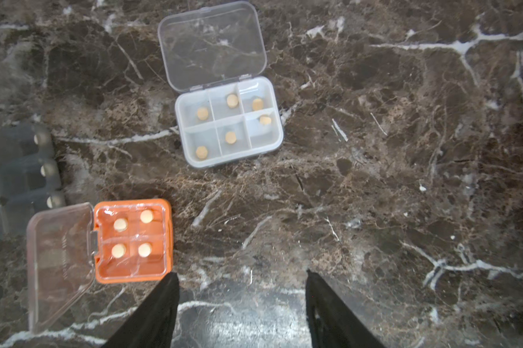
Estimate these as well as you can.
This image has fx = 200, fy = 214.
Input: Which way to the orange square pillbox located at (134, 241) from the tool tip, left or right?
Output: Left
Input: Relative move from jaws to the white six-compartment pillbox located at (229, 121)? Use centimeters.
Output: Left 1.1 cm, up 4.8 cm, forward 12.0 cm
Input: How far ahead of the fingertips is the orange square pillbox located at (134, 241), measured along the gripper's pointing direction? Use centimeters.
Output: Around 7.5 cm
